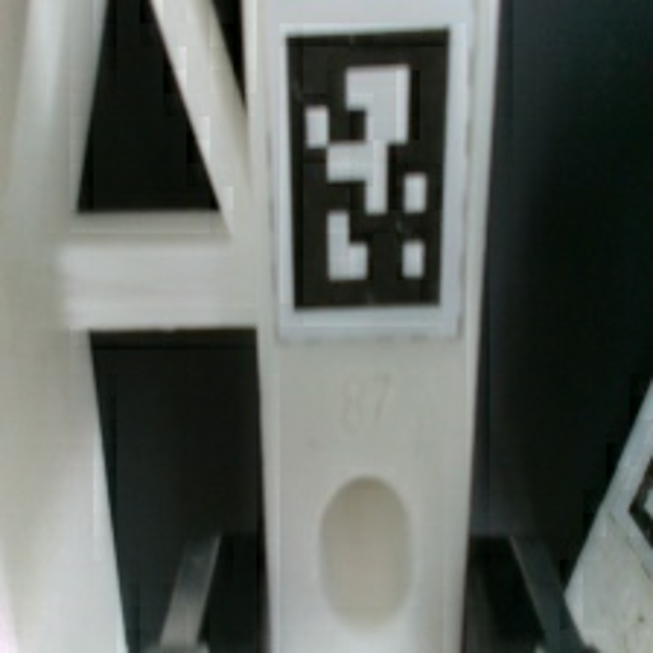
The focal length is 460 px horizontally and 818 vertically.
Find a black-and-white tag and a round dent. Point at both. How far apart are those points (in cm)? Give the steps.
Black-and-white tag: pixel (371, 176), depth ≈ 6.0 cm
Round dent: pixel (365, 546), depth ≈ 6.4 cm
Difference in the image plane ≈ 2.8 cm
Depth difference = 6.4 - 6.0 = 0.4 cm
Distance = √(difference in the image plane² + depth difference²) = √(2.8² + 0.4²) = 2.8 cm
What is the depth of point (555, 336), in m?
0.095
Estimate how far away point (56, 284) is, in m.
0.072
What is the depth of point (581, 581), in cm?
10.2
